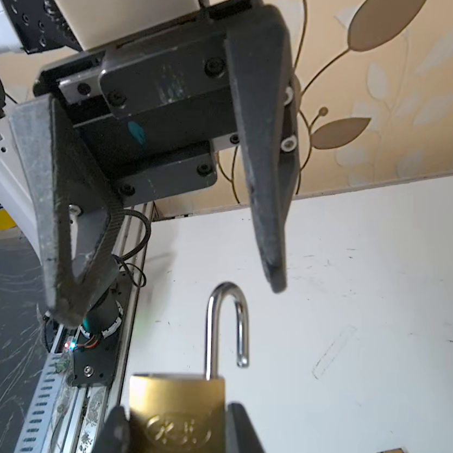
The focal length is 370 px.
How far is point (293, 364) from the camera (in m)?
0.480
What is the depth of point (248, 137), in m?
0.112
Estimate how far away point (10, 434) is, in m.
0.489
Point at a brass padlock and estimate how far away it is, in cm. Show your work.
Position in the image: (177, 404)
Endpoints: (133, 376), (225, 393)
Apparent span = √((225 − 133)² + (393 − 376)²) = 94 px
Actual span ≈ 2.4 cm
Distance = focal length × actual span ÷ apparent span = 370 × 2.4 ÷ 94 = 9.4 cm
